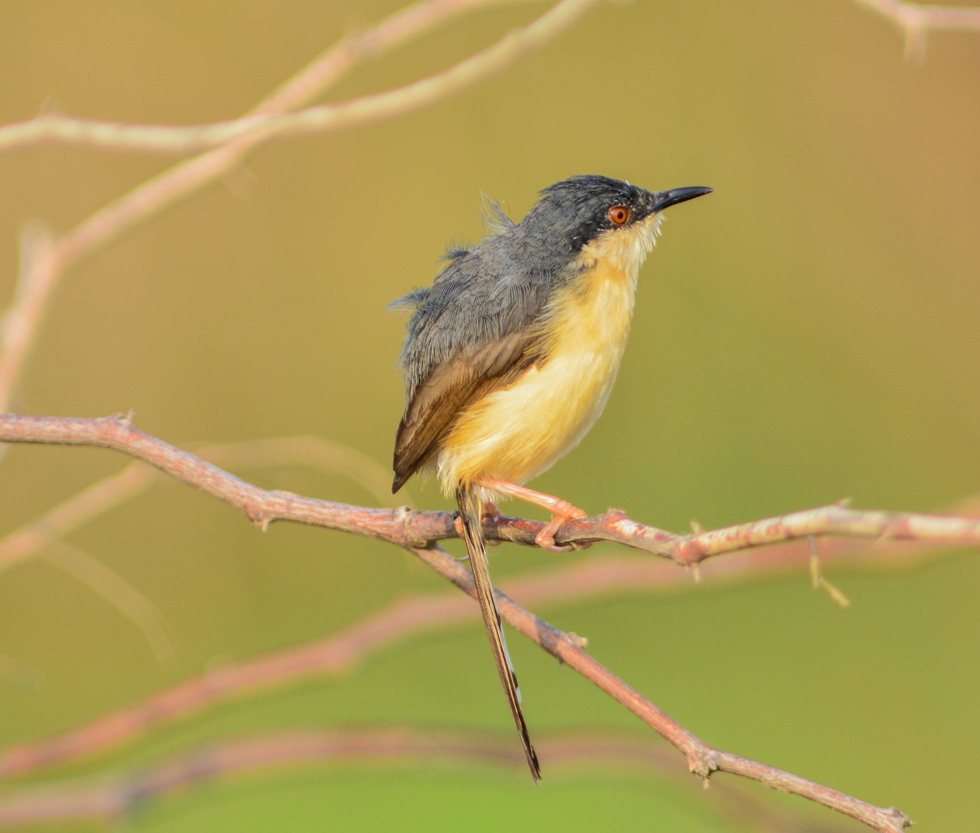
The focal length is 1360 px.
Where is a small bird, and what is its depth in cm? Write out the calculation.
Position in the image: (521, 357)
Edges: (531, 773), (580, 180)
Apparent size = √((580 − 531)² + (773 − 180)²) = 595 px
Real size ≈ 10.2 cm
Distance = focal length × real size ÷ apparent size = 1360 × 10.2 ÷ 595 = 23.3 cm
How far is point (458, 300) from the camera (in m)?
0.236
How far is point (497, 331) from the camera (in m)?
0.230
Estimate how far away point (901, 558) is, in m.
0.249
